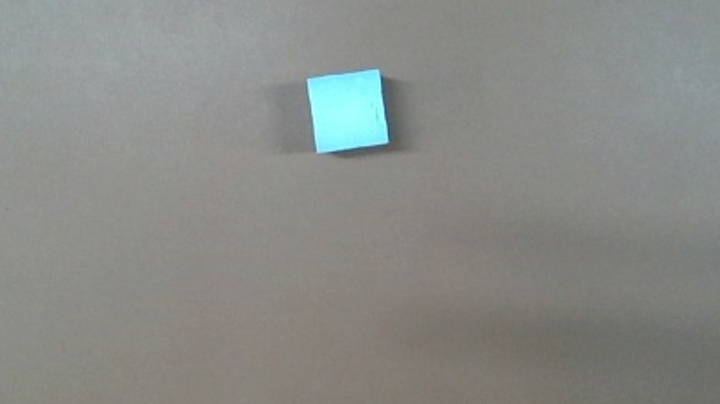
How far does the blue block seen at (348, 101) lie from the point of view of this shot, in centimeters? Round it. It's 54 centimeters away.
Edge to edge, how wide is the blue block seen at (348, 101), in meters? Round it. It's about 0.06 meters across.
